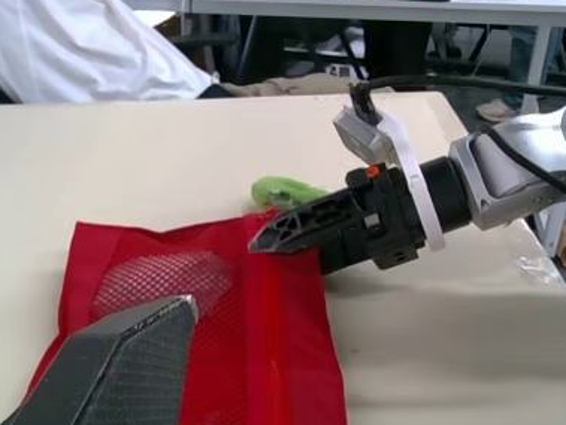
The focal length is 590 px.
Estimate how far from the lens pixel <291, 354> is.

It's about 32.1 cm away.

Between pixel <520, 233> and pixel <27, 58>, what's the distance?

Straight line: 84.2 cm.

Between pixel <57, 58> and pixel <291, 354>, what's the distance?

The distance is about 83.7 cm.

Pixel <565, 313> and pixel <27, 58>: which is further from the camera?

Pixel <27, 58> is the farther one.

Between pixel <302, 419> and pixel <21, 29>, which is at greater depth?

The farther one is pixel <21, 29>.

If I'm looking through this camera, how far away is pixel <57, 58>?

That's 99.8 cm.

